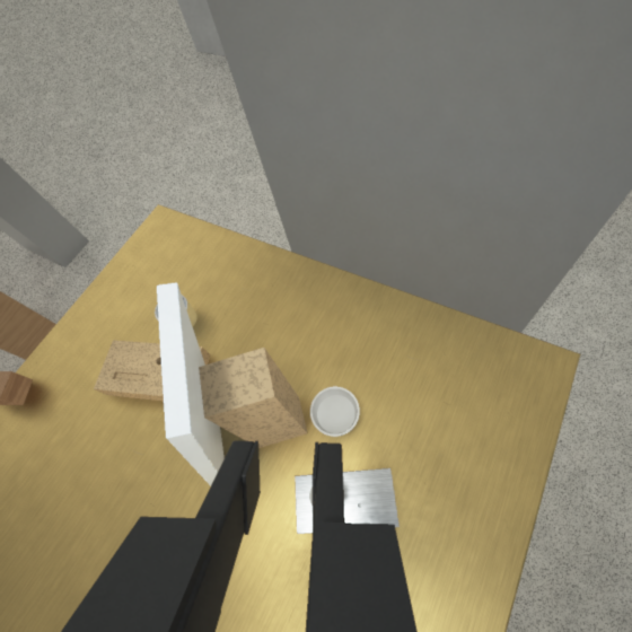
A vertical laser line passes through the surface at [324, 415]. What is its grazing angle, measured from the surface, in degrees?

89

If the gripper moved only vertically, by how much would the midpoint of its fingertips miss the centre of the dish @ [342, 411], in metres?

0.084

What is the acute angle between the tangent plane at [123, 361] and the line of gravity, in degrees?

90

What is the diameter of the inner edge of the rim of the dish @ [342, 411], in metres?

0.048

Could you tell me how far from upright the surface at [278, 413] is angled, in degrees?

0

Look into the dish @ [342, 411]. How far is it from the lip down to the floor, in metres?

0.014

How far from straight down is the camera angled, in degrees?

29

